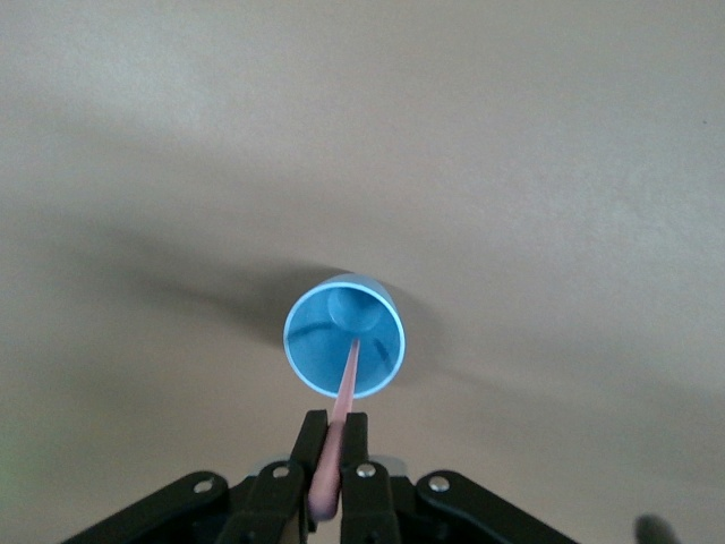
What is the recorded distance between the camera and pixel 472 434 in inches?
15.59

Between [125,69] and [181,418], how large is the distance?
31.0 centimetres

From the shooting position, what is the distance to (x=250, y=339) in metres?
0.392

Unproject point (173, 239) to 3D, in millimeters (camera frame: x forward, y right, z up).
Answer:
(380, -167, 30)

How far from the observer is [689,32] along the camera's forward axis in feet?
1.080

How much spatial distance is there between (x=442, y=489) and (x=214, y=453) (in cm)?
36.8

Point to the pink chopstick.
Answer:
(342, 411)

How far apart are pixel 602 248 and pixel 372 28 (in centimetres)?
25.7

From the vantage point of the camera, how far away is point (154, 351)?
0.400 meters

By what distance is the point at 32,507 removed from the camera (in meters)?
0.438

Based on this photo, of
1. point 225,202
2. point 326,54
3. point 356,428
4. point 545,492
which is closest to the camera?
point 356,428

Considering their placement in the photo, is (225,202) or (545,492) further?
(545,492)

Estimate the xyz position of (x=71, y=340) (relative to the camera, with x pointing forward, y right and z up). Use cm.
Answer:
(40.3, -27.2, -6.2)

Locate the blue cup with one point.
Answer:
(346, 349)

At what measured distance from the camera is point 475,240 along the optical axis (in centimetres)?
36.5

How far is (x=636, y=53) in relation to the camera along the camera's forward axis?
1.095 ft

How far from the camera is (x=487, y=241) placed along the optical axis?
1.197 ft

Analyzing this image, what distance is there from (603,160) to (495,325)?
159 millimetres

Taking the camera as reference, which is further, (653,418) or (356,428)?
(653,418)
